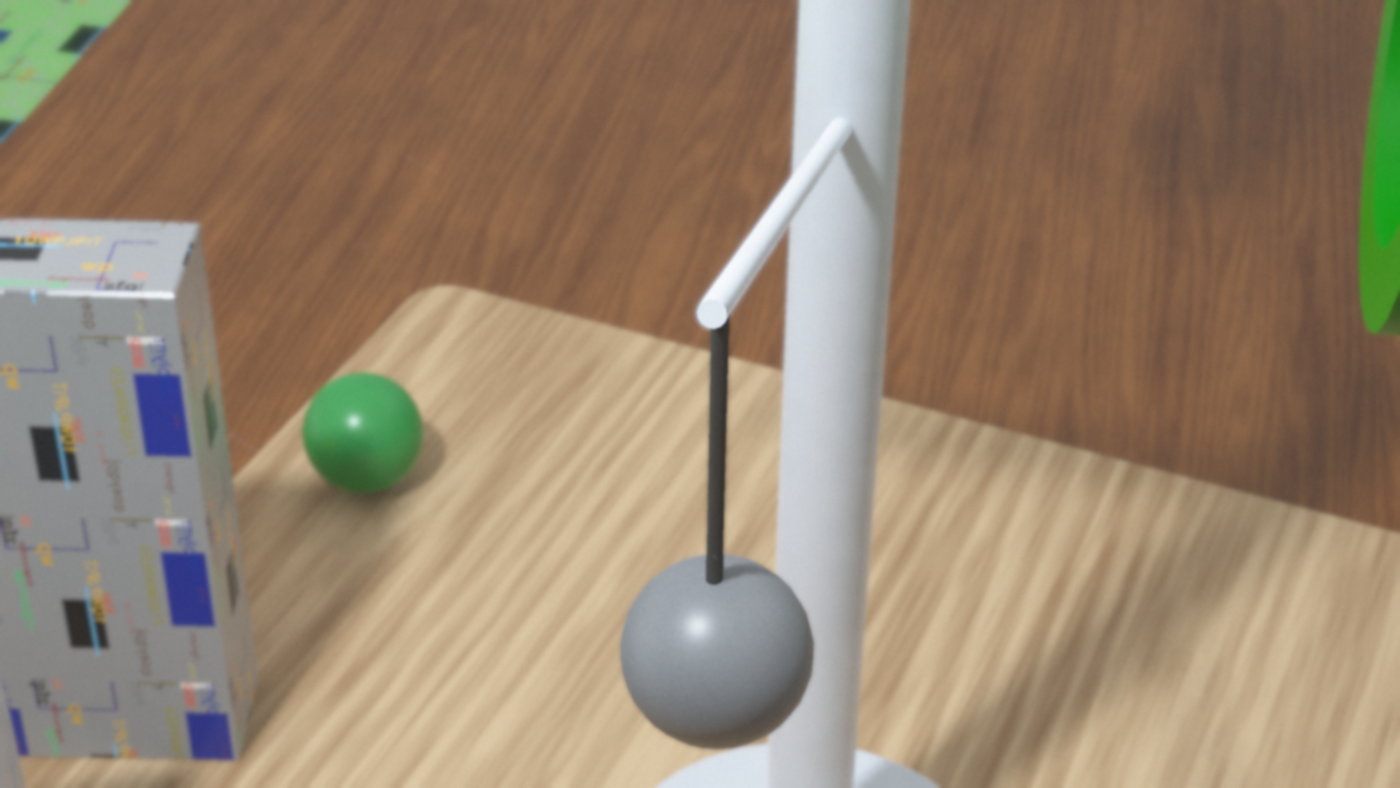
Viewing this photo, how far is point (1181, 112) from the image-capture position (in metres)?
1.131

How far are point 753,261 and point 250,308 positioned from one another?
0.597 metres

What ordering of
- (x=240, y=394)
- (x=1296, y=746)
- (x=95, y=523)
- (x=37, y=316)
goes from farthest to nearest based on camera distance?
(x=240, y=394), (x=1296, y=746), (x=95, y=523), (x=37, y=316)

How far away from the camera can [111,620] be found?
2.429 feet

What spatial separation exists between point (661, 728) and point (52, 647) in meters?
0.362

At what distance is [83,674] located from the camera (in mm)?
754

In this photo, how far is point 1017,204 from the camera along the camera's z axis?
106.2cm

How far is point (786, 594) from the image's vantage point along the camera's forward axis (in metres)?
0.443

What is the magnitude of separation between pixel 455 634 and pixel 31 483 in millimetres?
173

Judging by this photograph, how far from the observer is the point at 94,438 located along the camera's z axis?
699mm

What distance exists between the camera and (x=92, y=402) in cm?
69.1

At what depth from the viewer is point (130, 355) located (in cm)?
68.1

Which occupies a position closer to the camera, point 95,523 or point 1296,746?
point 95,523

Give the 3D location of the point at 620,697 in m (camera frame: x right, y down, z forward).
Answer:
(-0.027, 0.102, 0.803)

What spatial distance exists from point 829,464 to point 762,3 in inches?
25.31

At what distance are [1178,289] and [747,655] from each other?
614mm

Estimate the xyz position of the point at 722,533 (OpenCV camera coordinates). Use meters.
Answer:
(0.004, 0.025, 0.431)

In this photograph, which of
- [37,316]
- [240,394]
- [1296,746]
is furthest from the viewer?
[240,394]

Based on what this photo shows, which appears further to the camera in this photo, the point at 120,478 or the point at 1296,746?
the point at 1296,746

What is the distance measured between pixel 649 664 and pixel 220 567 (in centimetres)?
33.3

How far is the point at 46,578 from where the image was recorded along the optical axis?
73.1 cm

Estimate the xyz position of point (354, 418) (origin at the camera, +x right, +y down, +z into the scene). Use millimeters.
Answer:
(-124, 9, 861)
